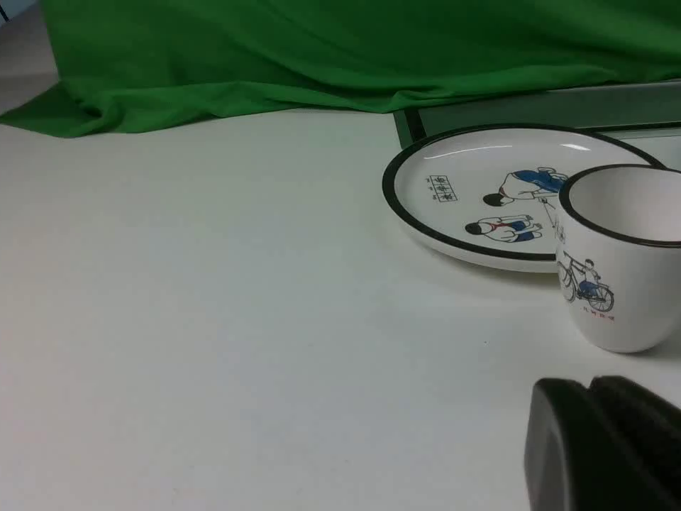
Please compute the straight-line distance between the spot at pixel x=222, y=141 and the spot at pixel x=650, y=345.
1: 0.69 meters
2: 1.26 meters
3: 2.29 meters
4: 0.38 meters
4: 0.38 meters
Quick one: the spot at pixel x=96, y=408 or the spot at pixel x=150, y=137, which is farther out from the camera?
1: the spot at pixel x=96, y=408
2: the spot at pixel x=150, y=137
2: the spot at pixel x=150, y=137
What's the z-distance of the spot at pixel x=579, y=398 from the camera?
1: 0.02 meters
2: 0.11 meters
3: 0.05 meters
2: 0.11 meters
From where this photo was taken, how far away is the spot at pixel x=596, y=252?
1: 1.23 meters
2: 0.27 meters
3: 0.13 meters
4: 0.58 meters
2: 0.27 meters
Is it the case that the spot at pixel x=222, y=141 is closer to the camera than the spot at pixel x=650, y=345?
1: Yes
2: No
2: No
how far is the spot at pixel x=102, y=292 from the spot at pixel x=150, y=137 in real life
1: 0.23 meters
2: 0.41 meters
1: 0.23 meters
Need depth of the spot at pixel x=102, y=292 from the camera.
1: 0.38 meters
2: 0.20 meters
1: 0.38 meters
